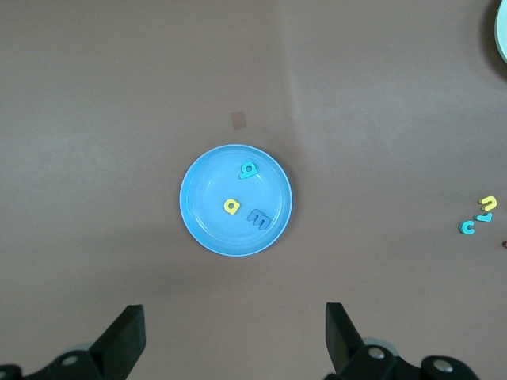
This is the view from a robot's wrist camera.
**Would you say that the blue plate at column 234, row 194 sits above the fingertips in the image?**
Yes.

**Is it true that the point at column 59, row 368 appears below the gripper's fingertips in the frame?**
Yes.

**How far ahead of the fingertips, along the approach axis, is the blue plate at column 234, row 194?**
Around 39.4 cm.

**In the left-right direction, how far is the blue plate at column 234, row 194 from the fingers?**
2.8 cm left.

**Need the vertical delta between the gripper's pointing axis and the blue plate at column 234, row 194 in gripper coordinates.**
2.6 cm up.

